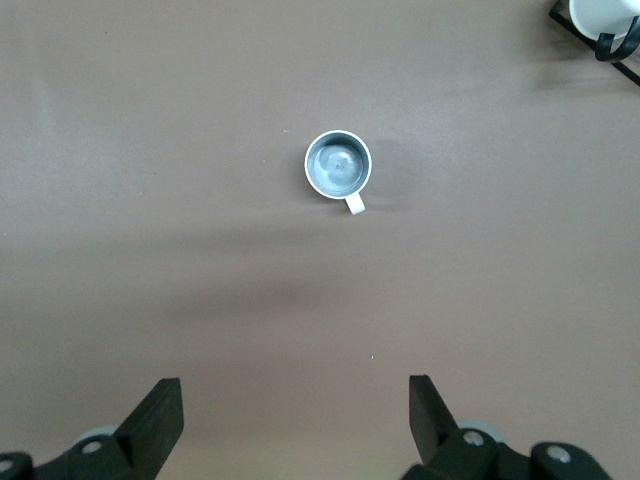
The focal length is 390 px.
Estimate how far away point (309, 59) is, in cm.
53.8
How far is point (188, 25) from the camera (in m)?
0.537
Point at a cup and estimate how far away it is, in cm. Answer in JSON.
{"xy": [338, 157], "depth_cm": 55.3}
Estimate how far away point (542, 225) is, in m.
0.562
